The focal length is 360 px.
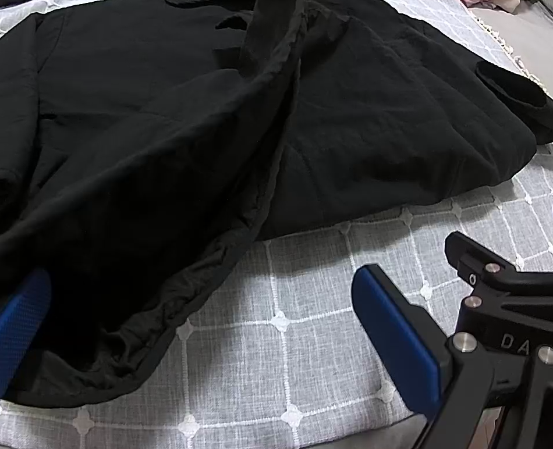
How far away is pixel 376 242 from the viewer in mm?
282

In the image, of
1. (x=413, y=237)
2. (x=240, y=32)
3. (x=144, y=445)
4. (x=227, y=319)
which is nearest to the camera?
(x=144, y=445)

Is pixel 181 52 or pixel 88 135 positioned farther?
pixel 181 52

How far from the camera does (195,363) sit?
21.2cm

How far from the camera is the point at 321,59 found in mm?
306

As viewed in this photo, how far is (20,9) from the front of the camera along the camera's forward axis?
1.257 ft

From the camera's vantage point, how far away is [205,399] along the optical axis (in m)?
0.203

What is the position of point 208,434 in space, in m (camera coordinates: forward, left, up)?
(0.192, 0.034, -0.130)

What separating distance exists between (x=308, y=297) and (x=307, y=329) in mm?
23

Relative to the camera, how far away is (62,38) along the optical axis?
328mm

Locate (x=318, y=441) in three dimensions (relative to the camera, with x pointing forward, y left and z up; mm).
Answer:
(201, -34, -139)

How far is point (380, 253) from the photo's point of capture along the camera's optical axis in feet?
0.912

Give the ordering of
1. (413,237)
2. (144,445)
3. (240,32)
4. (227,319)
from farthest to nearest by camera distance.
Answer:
(240,32)
(413,237)
(227,319)
(144,445)

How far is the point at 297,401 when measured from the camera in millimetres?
213

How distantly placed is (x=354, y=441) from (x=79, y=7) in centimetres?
56.0

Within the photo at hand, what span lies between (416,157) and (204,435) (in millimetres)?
248

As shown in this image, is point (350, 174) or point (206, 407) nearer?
point (206, 407)

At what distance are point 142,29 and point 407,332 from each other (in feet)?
1.372

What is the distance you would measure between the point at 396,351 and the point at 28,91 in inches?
13.12

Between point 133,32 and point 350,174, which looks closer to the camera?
point 350,174

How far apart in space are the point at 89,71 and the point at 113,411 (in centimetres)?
31.4

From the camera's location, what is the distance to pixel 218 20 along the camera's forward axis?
39.4 centimetres

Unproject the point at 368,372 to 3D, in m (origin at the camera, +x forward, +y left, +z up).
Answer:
(0.229, -0.067, -0.102)
